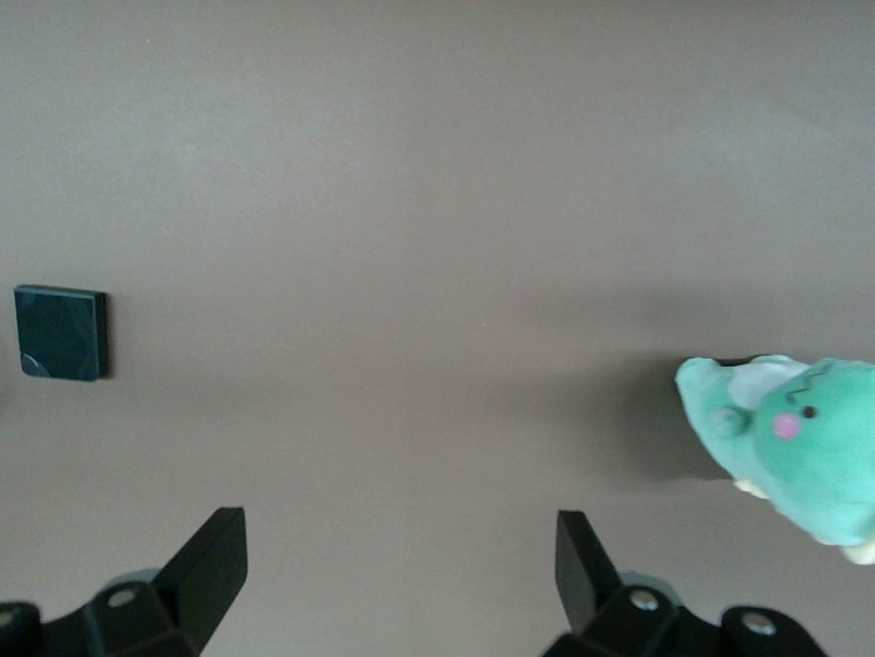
1. For the next grasp on the green plush toy, shift left or shift right?
right
2. How much more forward travel do the fingers need to be level with the green plush toy? Answer in inches. Just the number.
7.1
